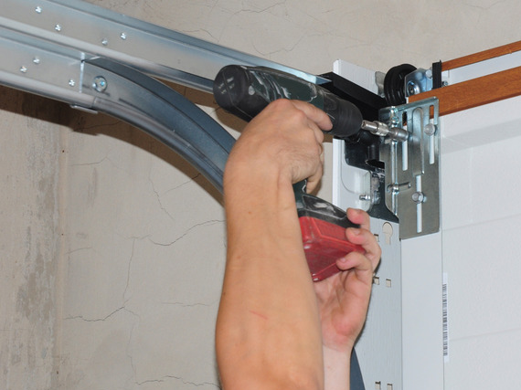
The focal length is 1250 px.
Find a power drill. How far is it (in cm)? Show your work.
Position in the image: (345, 123)
Endpoints: (260, 67), (337, 271)
Size in the image = sqrt((337 - 260)^2 + (271 - 67)^2) = 218 px
Physical size ≈ 22.0 cm
Depth = focal length * physical size / size in the image = 1250 * 22.0 / 218 = 126.1 cm
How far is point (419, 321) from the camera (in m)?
1.43
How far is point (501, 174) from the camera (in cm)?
138.8
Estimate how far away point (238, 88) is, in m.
1.21
